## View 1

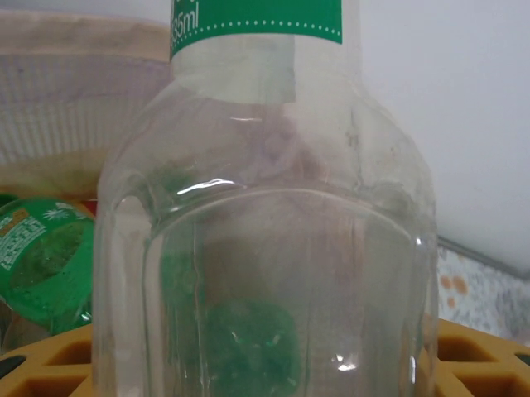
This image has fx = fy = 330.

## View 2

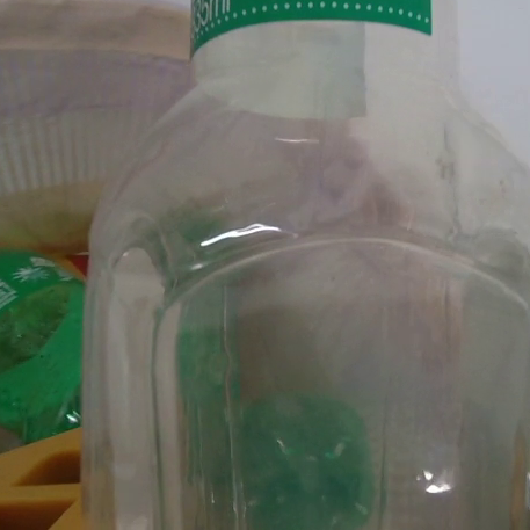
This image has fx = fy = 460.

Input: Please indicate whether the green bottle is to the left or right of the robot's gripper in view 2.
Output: Left.
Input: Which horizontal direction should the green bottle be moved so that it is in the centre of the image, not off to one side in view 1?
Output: Right.
